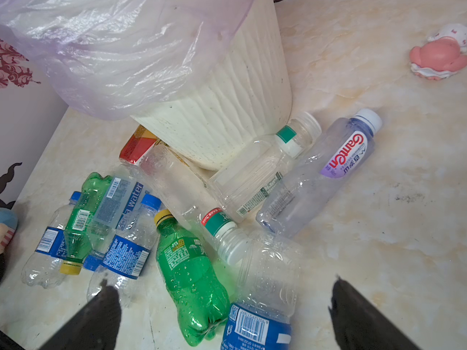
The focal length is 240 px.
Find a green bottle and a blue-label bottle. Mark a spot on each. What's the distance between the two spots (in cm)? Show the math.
Green bottle: pixel (191, 280), depth: about 28.2 cm
Blue-label bottle: pixel (258, 341), depth: about 22.3 cm
Difference in the image plane: about 7.4 cm
Depth difference = 28.2 - 22.3 = 5.9 cm
Straight-line distance = sqrt(difference in the image plane^2 + depth difference^2) = sqrt(7.4^2 + 5.9^2) = 9.5 cm
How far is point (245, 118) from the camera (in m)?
0.303
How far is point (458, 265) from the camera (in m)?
0.233
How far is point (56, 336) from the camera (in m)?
0.070
